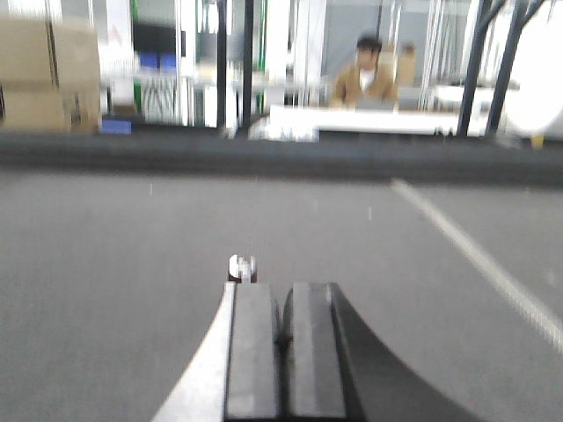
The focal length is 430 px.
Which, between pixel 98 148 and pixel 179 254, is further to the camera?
pixel 98 148

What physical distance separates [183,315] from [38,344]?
0.398ft

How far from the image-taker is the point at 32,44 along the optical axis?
33.08 inches

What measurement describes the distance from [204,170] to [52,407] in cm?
61.7

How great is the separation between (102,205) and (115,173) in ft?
0.633

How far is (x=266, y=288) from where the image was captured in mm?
107

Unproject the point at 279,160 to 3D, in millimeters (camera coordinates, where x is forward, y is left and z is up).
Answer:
(880, 4, 74)

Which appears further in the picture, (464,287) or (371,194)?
(371,194)

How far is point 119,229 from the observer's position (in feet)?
2.007

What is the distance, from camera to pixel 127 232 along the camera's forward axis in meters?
0.603

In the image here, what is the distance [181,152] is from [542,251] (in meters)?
0.637

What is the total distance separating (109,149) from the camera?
0.868 metres

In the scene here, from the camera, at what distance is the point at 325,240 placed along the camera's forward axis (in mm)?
596

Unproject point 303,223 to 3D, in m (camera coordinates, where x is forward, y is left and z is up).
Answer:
(0.653, -0.033, -0.040)

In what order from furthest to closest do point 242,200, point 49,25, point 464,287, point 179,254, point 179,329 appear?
point 49,25, point 242,200, point 179,254, point 464,287, point 179,329

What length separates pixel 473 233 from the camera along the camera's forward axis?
0.632m

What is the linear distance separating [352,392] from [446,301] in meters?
0.420

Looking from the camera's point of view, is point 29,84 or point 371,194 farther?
point 29,84

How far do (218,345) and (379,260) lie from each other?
474mm

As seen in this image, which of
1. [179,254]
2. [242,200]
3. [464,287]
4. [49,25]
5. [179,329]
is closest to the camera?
[179,329]

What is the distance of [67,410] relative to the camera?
0.992ft

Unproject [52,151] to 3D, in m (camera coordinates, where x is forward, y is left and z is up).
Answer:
(0.867, 0.452, 0.090)

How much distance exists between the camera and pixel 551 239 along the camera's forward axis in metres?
0.617
